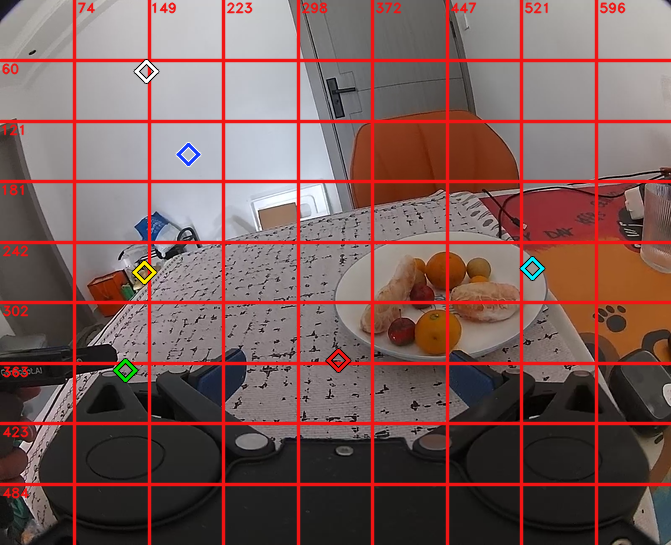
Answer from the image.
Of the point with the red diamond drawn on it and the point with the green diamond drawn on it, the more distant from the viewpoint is the point with the green diamond drawn on it.
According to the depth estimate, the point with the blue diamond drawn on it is 1.684 m from the camera.
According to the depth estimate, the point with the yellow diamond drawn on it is 1.906 m from the camera.
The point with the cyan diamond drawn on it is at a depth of 0.267 m.
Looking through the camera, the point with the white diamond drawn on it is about 1.373 m away.
